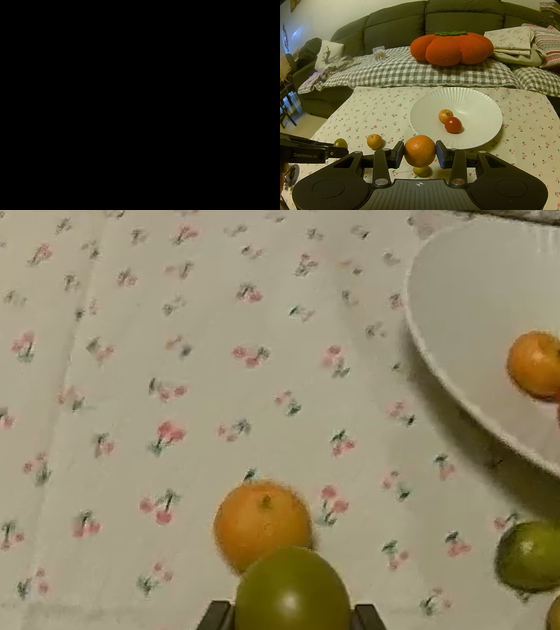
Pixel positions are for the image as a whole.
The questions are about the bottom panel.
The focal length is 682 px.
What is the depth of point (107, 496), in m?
0.269
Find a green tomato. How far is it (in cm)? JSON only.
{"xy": [292, 612], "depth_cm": 14.0}
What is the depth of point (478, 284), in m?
0.363
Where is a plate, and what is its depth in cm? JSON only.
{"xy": [485, 282], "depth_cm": 36.6}
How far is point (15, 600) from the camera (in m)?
0.234
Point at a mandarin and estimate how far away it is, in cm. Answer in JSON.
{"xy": [260, 520], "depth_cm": 24.5}
